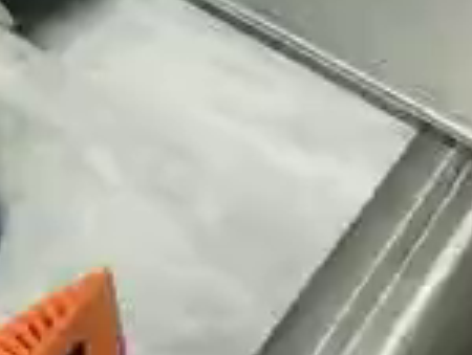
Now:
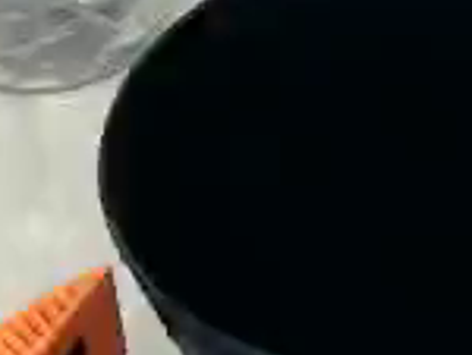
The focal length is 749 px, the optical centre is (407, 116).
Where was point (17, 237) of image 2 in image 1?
out of view
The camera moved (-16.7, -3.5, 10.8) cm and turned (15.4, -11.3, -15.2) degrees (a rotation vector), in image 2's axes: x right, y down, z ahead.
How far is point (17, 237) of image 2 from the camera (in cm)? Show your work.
Same point in image 1: out of view, so can't triangulate
Estimated depth ≈ 30.2 cm
